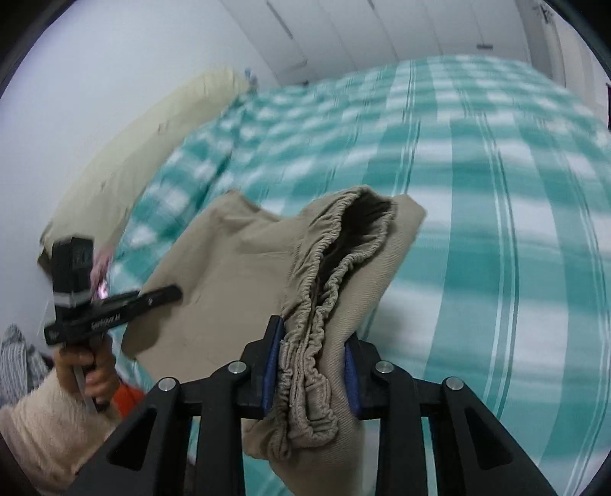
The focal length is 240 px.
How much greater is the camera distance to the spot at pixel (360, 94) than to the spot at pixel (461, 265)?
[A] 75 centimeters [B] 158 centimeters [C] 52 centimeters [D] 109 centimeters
C
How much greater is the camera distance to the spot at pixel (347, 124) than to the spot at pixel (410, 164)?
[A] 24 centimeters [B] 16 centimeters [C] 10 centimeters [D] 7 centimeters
A
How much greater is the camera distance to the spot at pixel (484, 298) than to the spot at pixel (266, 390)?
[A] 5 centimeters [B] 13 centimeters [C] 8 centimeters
B
